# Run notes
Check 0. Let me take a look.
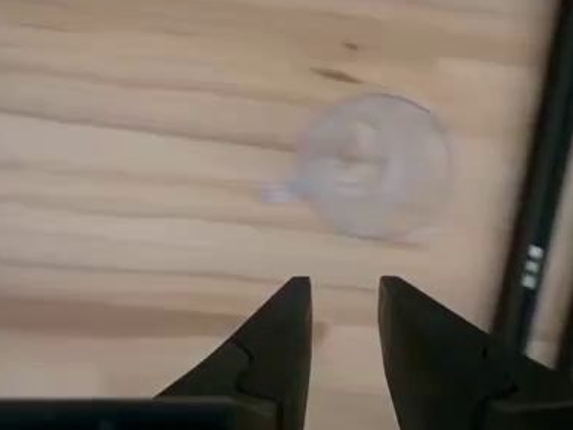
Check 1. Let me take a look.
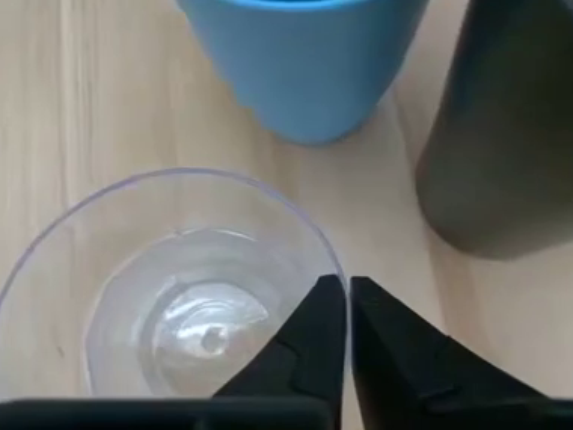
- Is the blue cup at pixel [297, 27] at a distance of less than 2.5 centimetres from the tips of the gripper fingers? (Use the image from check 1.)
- no
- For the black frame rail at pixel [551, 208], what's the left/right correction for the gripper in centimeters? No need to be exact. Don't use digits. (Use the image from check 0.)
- fifteen centimetres to the right
